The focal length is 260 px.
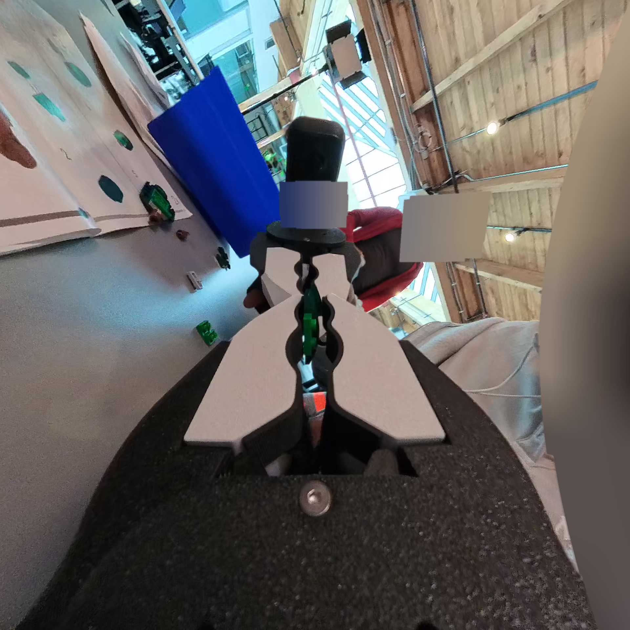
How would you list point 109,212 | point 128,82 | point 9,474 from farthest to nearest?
point 128,82
point 109,212
point 9,474

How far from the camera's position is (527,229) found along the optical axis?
3.118 m

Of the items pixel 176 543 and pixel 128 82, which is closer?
pixel 176 543

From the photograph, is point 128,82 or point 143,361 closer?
point 143,361

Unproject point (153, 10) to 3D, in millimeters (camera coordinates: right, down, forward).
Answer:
(-1229, -2319, 2014)

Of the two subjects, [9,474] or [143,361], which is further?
[143,361]

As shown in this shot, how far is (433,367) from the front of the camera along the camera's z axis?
0.273 ft

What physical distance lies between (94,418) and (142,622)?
0.077 m

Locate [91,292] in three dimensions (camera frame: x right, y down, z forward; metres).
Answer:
(-0.100, -0.010, 0.119)

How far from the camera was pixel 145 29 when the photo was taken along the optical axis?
7.903 ft

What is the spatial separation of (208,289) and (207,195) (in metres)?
0.171

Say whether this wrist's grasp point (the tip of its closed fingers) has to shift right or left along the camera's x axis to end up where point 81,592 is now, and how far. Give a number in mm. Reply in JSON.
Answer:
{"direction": "left", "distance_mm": 35}

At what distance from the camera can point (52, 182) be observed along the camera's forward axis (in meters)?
0.111

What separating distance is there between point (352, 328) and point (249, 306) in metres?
0.143

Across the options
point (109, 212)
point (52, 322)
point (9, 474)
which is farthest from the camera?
point (109, 212)

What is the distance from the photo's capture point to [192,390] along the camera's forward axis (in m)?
0.077

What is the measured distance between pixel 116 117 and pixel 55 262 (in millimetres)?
229

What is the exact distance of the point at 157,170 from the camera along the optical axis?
0.285 m

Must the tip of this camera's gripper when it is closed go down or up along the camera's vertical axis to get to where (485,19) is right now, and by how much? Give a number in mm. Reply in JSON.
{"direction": "up", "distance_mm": 2816}

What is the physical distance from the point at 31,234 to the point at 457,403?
15.6cm

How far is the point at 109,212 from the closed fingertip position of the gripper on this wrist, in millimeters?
131

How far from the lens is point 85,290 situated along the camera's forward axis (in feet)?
0.379

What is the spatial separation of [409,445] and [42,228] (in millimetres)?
148

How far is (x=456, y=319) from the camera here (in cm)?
476.3

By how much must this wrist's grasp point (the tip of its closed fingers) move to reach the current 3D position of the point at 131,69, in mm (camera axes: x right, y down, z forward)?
(-277, -361, 254)

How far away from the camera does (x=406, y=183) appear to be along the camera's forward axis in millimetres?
4084

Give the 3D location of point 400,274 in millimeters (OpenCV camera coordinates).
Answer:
(318, -152, 987)
